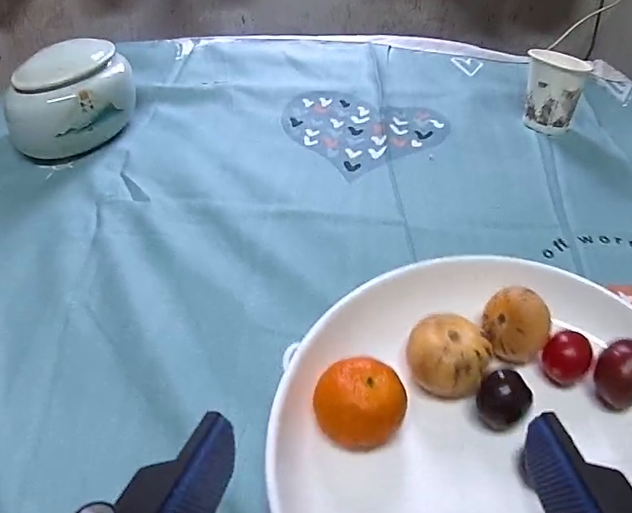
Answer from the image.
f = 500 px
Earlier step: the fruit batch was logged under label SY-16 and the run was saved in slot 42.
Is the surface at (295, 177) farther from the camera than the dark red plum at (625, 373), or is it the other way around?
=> surface at (295, 177)
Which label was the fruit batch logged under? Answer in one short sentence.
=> The fruit batch was logged under label SY-16.
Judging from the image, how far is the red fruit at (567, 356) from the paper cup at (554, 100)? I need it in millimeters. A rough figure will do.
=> 335
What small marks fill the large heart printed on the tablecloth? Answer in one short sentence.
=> It is filled with small heart or check-like marks in white, dark and reddish colours.
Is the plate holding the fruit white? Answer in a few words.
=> Yes, it is white.
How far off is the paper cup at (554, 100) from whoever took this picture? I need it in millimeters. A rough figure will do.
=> 474
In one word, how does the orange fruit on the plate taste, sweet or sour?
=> Can't tell.
